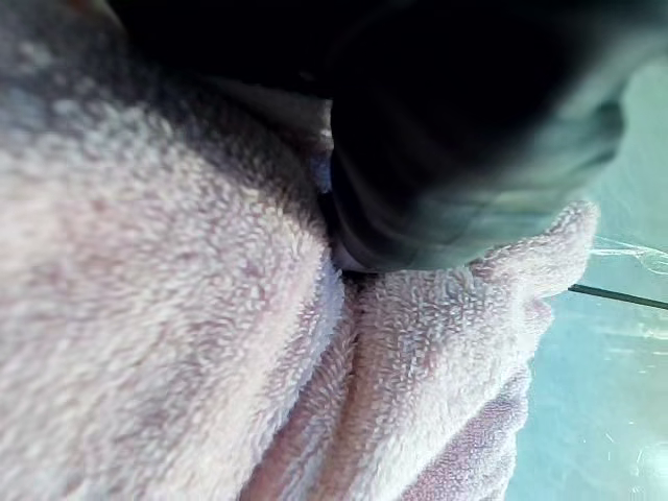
Looking through the camera, the spot at pixel [459, 203] is about 6.6 centimetres away.
In this photo, of the spot at pixel [524, 255] and the spot at pixel [168, 164], the one closer to the camera is the spot at pixel [168, 164].
The direct distance between the spot at pixel [459, 203] and the spot at pixel [144, 239] works out to 6.4 centimetres.
The spot at pixel [563, 186] sits 6.5 centimetres from the camera.
